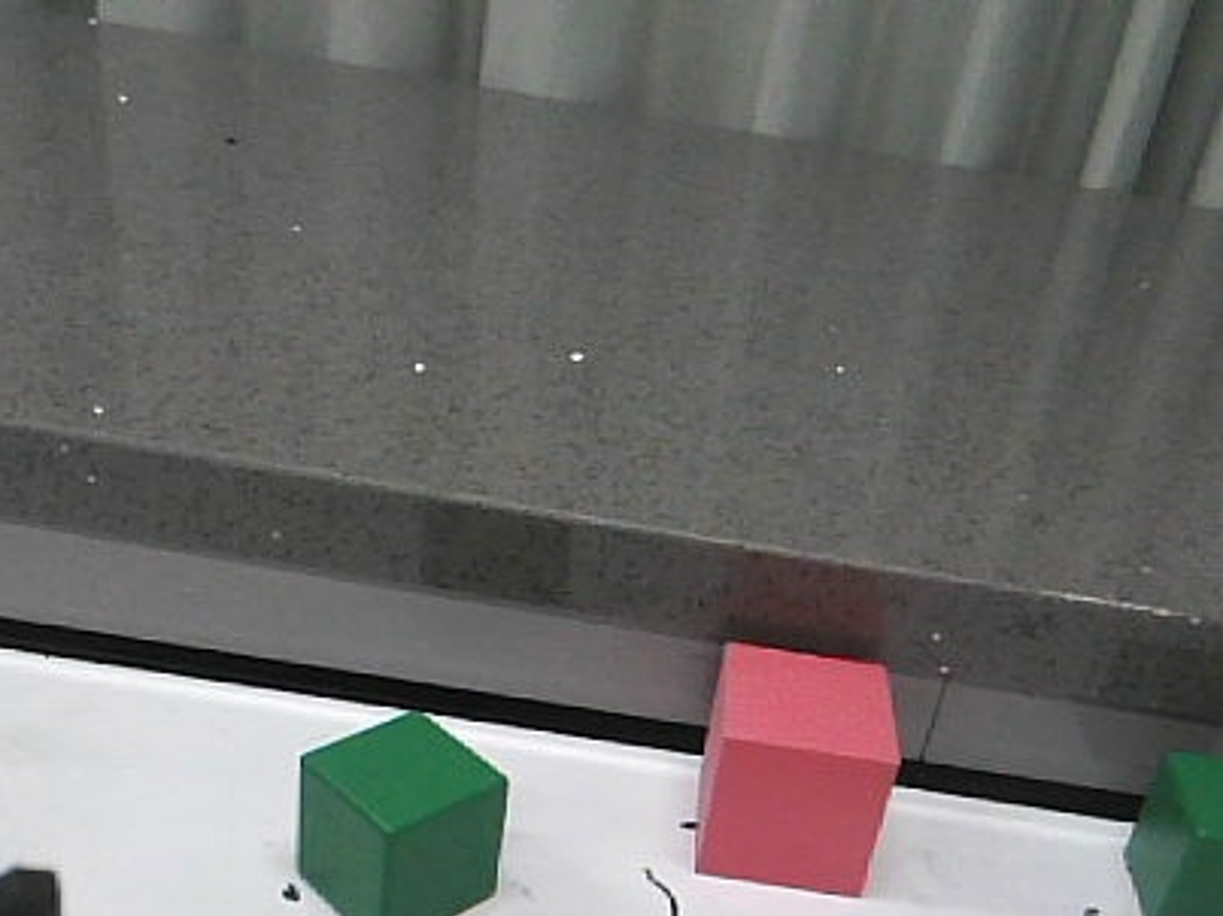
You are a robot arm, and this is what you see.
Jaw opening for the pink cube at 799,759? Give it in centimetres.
6.2 centimetres
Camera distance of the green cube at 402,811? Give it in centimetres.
45.0 centimetres
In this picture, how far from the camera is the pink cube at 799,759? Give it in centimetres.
48.7 centimetres
